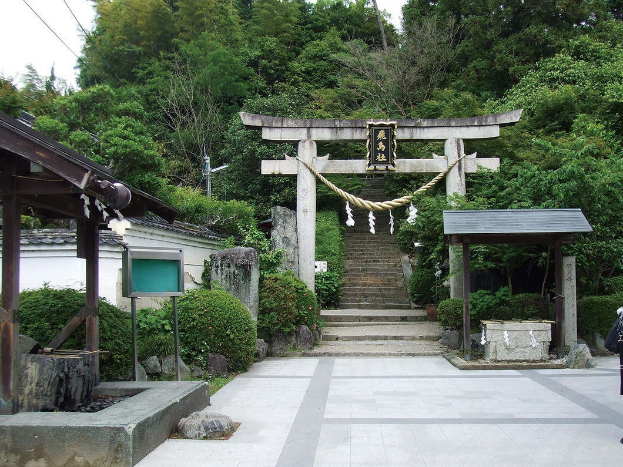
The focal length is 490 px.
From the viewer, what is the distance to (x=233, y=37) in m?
30.5

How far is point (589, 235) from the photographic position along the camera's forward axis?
10.8 meters

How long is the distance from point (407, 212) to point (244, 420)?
944cm

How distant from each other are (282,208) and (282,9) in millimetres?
24262

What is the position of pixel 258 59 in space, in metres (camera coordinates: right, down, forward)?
(-3.17, -10.52, 29.30)

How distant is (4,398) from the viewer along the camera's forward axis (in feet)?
14.6

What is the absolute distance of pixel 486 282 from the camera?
13.5 m

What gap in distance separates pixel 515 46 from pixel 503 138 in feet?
31.9

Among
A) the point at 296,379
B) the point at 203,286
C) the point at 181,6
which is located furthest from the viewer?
the point at 181,6

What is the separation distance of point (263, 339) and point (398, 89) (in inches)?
720

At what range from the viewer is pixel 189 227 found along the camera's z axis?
12.8m

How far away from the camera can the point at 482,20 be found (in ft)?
78.3

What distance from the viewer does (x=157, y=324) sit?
8.27 m

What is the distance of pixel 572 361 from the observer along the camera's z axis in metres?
9.02

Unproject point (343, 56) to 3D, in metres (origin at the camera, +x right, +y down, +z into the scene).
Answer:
(1.75, -9.72, 26.61)

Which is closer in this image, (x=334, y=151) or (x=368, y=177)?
(x=334, y=151)

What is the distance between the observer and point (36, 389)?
4691 millimetres

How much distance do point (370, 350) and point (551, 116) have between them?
37.9ft

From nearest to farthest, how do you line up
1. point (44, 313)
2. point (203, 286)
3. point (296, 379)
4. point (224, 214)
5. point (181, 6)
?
point (44, 313), point (296, 379), point (203, 286), point (224, 214), point (181, 6)

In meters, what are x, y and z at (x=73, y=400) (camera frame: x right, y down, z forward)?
(-2.49, 1.74, 5.07)

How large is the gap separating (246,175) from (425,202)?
12.6m

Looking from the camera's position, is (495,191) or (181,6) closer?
(495,191)

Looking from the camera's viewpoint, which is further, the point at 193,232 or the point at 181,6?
the point at 181,6
